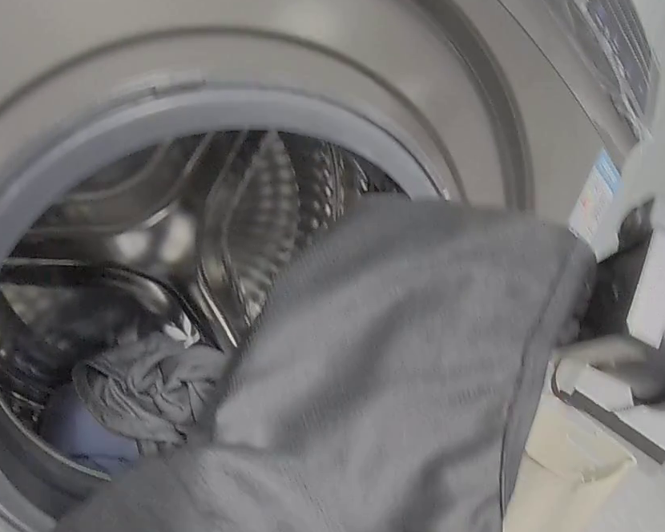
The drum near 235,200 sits 473 mm from the camera.
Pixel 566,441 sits 803 mm from the camera.
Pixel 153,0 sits 139 mm from the camera.
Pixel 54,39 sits 126 mm from the camera.
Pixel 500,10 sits 204 mm from the camera.
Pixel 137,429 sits 321 mm from the camera.
